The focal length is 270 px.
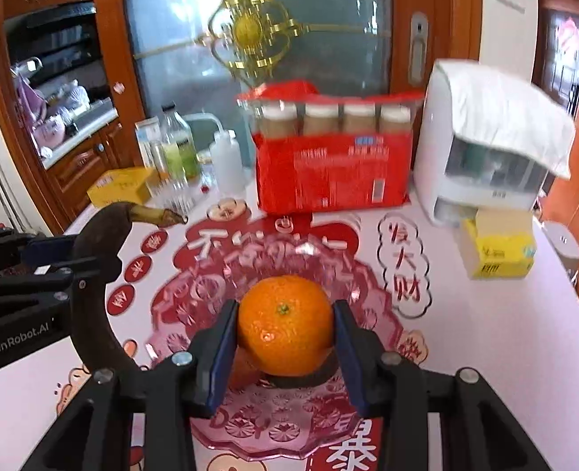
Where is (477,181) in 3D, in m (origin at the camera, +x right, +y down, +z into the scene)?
(0.316, -0.090, 0.370)

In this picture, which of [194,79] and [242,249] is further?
[194,79]

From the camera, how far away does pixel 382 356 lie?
0.243 feet

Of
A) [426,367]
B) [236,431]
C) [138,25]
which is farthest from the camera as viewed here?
[138,25]

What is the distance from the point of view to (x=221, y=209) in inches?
20.87

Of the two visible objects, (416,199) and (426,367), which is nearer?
(426,367)

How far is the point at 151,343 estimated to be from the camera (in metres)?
0.251

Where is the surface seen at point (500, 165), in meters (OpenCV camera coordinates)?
(0.363, -0.119, 0.352)

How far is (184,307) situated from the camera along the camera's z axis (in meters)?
0.309

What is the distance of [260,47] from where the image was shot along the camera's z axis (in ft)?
1.536

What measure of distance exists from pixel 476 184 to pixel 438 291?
0.190 m

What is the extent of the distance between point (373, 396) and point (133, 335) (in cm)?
37.8

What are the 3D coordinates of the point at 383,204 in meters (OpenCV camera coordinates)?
(0.180, -0.059, 0.496)

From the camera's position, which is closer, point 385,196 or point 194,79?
point 385,196

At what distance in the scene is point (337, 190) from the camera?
0.468 meters

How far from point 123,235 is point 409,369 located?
0.172 m

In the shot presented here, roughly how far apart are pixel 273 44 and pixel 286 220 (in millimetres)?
372

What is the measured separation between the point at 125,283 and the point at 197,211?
0.208 m

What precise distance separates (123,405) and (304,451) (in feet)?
0.603

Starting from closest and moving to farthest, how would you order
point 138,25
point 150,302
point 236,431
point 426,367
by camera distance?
point 236,431 → point 426,367 → point 150,302 → point 138,25

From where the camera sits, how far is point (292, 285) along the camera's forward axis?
112mm

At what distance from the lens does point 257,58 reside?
19.16 inches

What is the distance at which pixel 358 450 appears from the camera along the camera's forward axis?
0.219 metres
